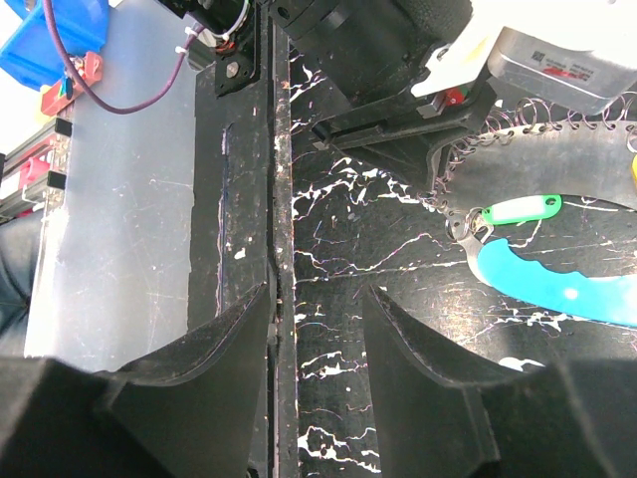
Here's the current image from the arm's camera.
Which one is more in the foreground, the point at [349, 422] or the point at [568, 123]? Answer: the point at [568, 123]
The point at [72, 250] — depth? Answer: 0.656 meters
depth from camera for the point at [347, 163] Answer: 0.355 meters
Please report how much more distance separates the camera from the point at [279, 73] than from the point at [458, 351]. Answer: 0.352 meters
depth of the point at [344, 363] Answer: 0.323 meters
